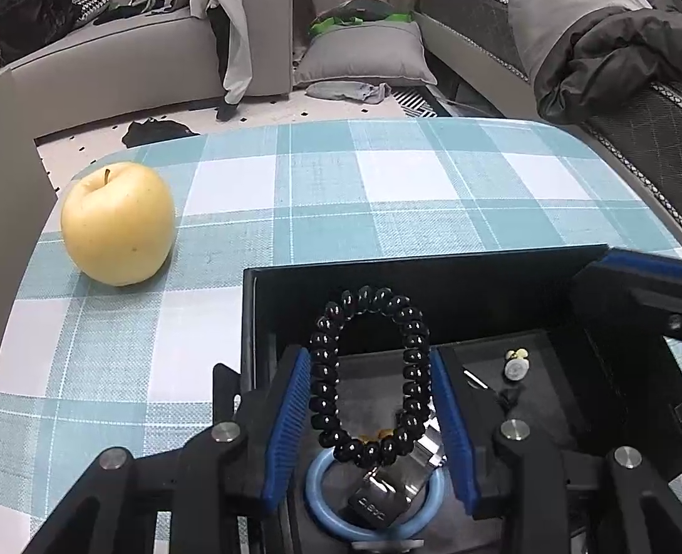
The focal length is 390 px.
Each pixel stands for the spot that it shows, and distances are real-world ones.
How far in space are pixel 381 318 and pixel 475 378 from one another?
62mm

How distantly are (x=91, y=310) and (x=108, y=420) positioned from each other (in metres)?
0.081

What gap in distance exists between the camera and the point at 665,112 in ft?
1.455

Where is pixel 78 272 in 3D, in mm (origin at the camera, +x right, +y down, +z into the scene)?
(-192, -2, 234)

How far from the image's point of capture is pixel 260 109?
114.7 cm

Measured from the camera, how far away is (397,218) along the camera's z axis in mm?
277

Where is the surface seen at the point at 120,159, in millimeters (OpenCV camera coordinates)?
(-222, -115, 328)

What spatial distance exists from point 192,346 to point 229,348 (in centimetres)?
2.2

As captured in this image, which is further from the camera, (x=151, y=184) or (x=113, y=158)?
(x=113, y=158)

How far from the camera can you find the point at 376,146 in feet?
1.128

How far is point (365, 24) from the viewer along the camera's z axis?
3.996 ft

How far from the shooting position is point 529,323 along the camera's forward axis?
0.666 feet

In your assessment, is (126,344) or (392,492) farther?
(126,344)

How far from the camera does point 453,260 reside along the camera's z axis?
0.501 ft

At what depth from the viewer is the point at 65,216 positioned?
0.178 metres

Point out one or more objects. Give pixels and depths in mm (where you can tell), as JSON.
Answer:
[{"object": "yellow apple", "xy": [118, 222], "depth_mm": 183}, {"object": "worktop", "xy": [431, 175], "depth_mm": 315}, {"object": "black bead bracelet", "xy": [368, 377]}, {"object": "black jewelry box", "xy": [431, 275], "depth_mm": 158}]

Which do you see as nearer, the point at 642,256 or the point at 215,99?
the point at 642,256

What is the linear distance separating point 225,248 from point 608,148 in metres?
0.744
